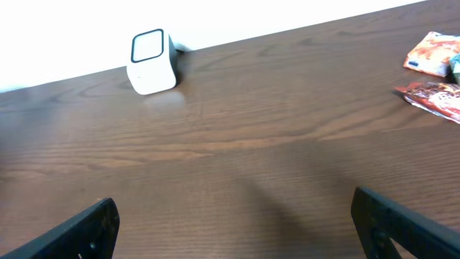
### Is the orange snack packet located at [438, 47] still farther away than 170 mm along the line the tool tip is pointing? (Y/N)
Y

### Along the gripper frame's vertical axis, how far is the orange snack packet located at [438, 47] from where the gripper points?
up by 39 mm

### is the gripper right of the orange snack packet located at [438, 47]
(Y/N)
N

